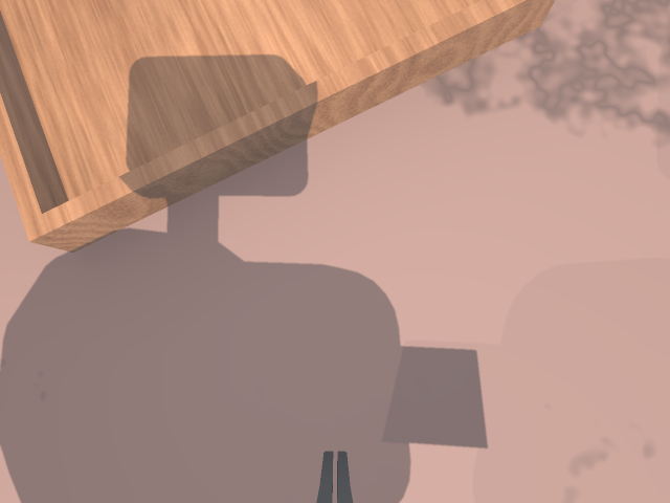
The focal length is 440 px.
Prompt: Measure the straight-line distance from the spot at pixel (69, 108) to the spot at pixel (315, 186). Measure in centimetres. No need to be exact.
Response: 8 centimetres

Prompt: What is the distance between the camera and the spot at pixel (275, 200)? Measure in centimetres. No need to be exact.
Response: 13 centimetres

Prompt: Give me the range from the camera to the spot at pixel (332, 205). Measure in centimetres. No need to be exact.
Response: 13 centimetres

